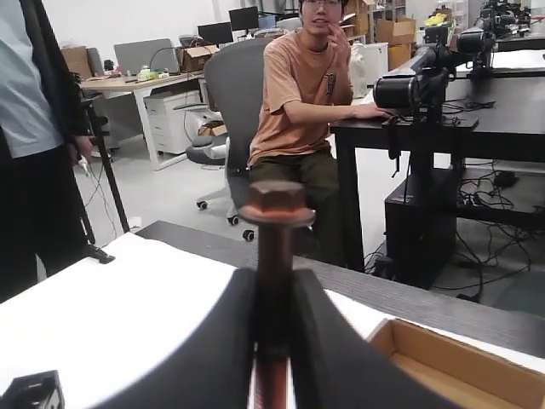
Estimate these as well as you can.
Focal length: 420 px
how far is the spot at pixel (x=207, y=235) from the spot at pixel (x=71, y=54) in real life 3.56 metres
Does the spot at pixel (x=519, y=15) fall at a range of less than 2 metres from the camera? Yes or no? no
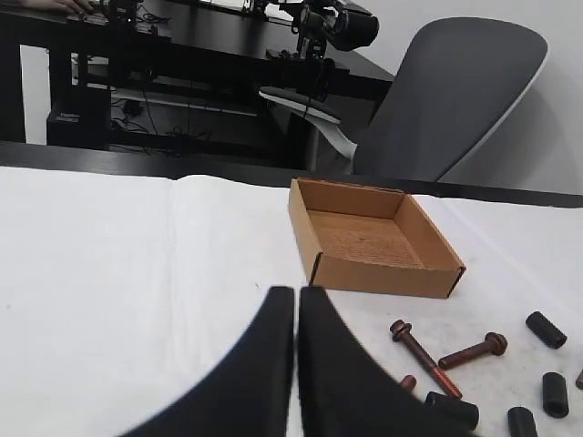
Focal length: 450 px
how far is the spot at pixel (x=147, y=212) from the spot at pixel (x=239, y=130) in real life 2.04 metres
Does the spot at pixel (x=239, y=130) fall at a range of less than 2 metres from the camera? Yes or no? no
